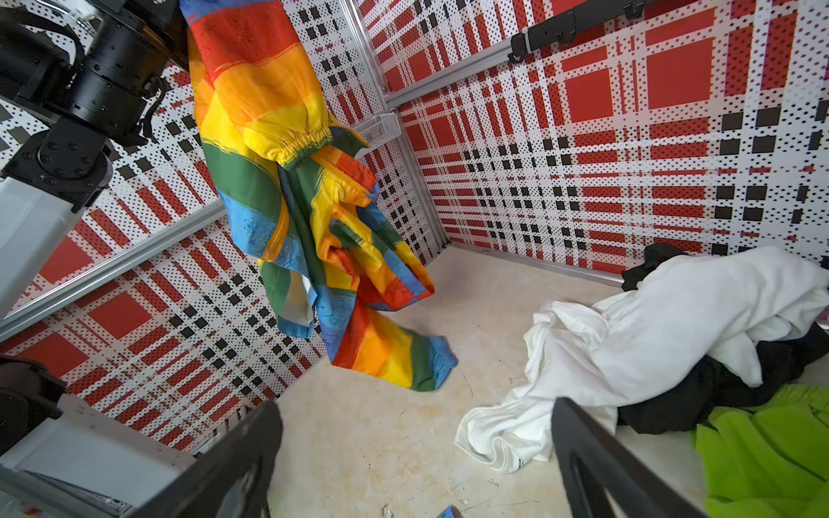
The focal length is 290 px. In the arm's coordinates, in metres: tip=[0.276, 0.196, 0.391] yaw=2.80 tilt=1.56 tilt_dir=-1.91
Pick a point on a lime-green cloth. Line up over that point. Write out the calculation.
Lime-green cloth: at (761, 452)
Spot straight below the gripper: below the image
Offset right in the image ≈ 0.243 m
Offset up in the image ≈ 0.101 m
Image right, in the arm's axes = (cos(yaw), sin(yaw)) = (cos(2.80), sin(2.80)) = (-0.942, 0.335)
Image up, in the arm's axes = (-sin(yaw), cos(yaw)) = (-0.335, -0.942)
Move = offset right × image right + offset up × image up = 0.243 × (-0.942, 0.335) + 0.101 × (-0.335, -0.942) = (-0.263, -0.014) m
New position = tip + move = (0.276, 0.196) + (-0.263, -0.014) = (0.013, 0.182) m
Distance to move = √((-0.263)² + (-0.014)²) = 0.263 m
Lined up already (within 0.02 m)? 0.263 ≥ 0.02, so no
